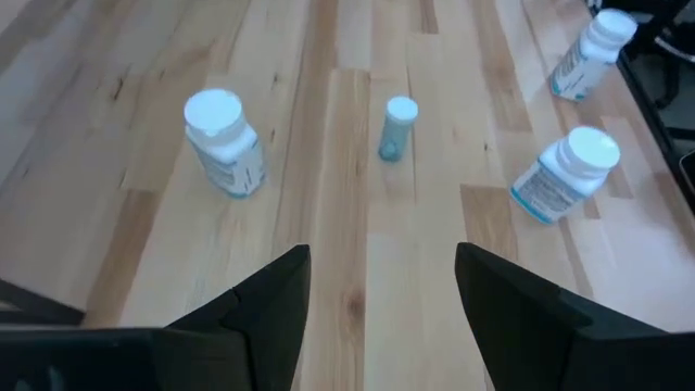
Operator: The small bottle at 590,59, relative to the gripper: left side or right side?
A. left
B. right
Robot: B
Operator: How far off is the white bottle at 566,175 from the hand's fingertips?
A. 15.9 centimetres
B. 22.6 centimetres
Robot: B
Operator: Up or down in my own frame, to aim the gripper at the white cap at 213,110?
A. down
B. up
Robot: B
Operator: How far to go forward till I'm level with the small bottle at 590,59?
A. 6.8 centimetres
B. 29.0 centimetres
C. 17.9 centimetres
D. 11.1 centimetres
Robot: B
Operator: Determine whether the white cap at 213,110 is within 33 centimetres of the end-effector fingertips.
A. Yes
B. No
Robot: A
